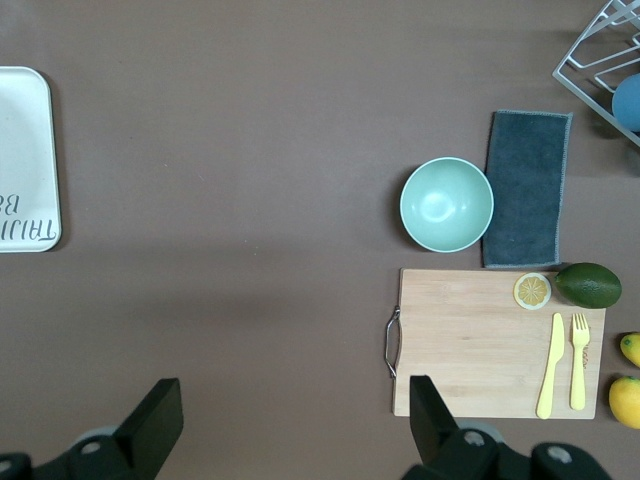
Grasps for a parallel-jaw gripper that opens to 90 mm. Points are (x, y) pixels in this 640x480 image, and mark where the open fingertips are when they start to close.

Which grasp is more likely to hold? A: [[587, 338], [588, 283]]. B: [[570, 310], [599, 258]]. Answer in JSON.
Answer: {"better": "B", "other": "finger_hits_object"}

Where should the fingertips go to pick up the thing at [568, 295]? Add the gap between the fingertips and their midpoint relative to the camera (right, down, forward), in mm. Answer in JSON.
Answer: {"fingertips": [[573, 311], [592, 255]], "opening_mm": 87, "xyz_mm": [386, 63, 568]}

